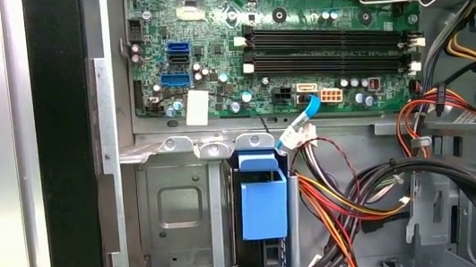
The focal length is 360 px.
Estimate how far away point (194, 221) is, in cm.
31.1
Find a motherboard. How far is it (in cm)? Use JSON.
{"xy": [257, 25], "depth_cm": 28.8}
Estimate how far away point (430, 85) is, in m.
0.31
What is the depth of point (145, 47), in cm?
27.6
